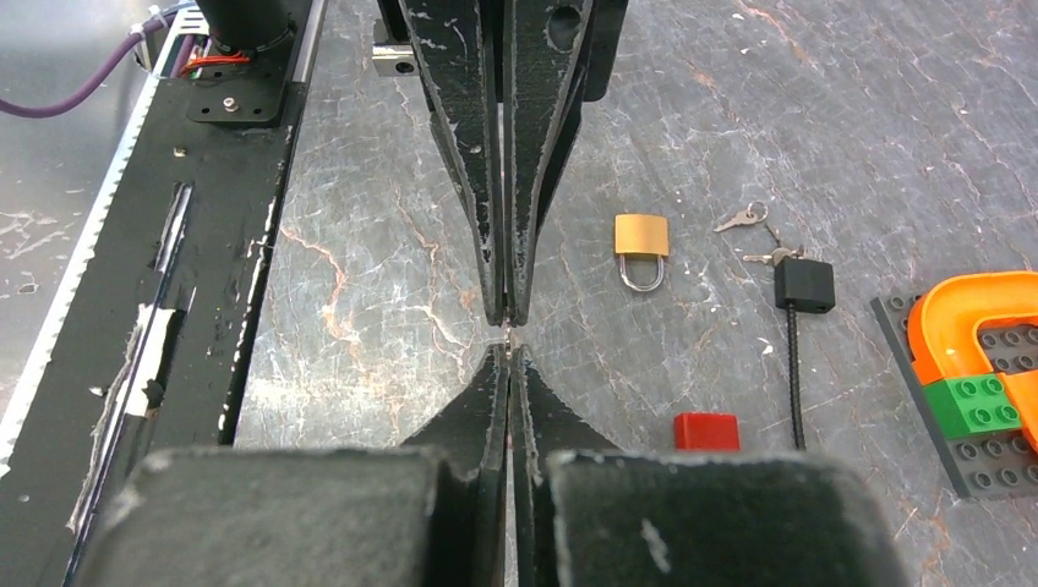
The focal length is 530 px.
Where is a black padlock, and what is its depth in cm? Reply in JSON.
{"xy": [804, 285], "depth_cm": 34.2}
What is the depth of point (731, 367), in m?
0.34
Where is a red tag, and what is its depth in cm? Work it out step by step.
Position in the image: (705, 431)
Edge pixels: (673, 431), (738, 431)
Size in pixels = 738 − 673 = 65 px
True size ≈ 3.6 cm
Distance = focal length × true size ÷ size in pixels = 530 × 3.6 ÷ 65 = 29.4 cm
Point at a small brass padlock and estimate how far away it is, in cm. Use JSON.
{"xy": [643, 245], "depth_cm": 35.8}
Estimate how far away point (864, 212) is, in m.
0.39
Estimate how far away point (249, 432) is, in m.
0.31
